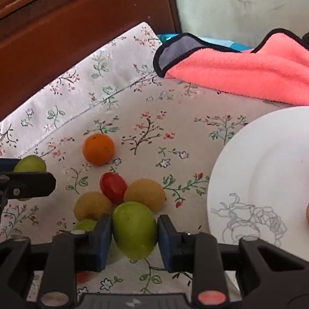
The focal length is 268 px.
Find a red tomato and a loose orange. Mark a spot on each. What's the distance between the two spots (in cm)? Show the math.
Red tomato: at (114, 187), depth ≈ 21.0 cm
Loose orange: at (98, 148), depth ≈ 24.0 cm
Gap across the image ≈ 3.5 cm
Depth gap = 24.0 − 21.0 = 3.0 cm
Distance = √(gap across the image² + depth gap²) = √(3.5² + 3.0²) = 4.6 cm
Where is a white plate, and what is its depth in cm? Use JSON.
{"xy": [251, 174], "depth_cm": 19.3}
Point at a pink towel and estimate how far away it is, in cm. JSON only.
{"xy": [273, 74], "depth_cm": 24.6}
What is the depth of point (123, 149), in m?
0.257
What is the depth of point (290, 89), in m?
0.236
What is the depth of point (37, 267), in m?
0.084
